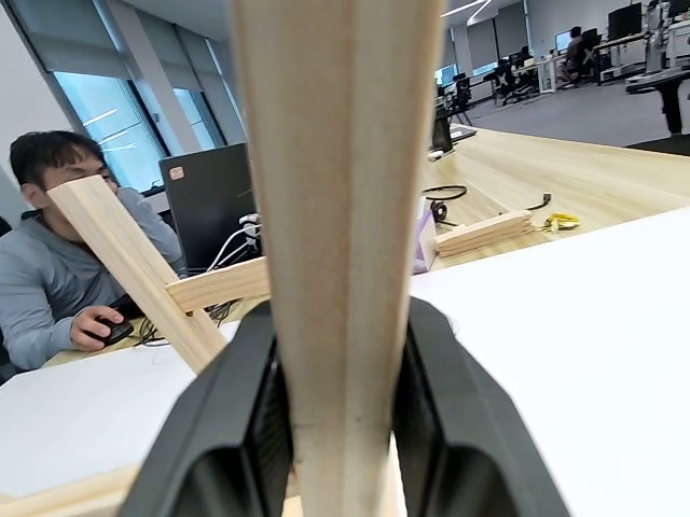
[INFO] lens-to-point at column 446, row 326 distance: 69 mm
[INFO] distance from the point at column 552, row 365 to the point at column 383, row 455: 221 mm
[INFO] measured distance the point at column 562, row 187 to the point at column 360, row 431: 603 mm
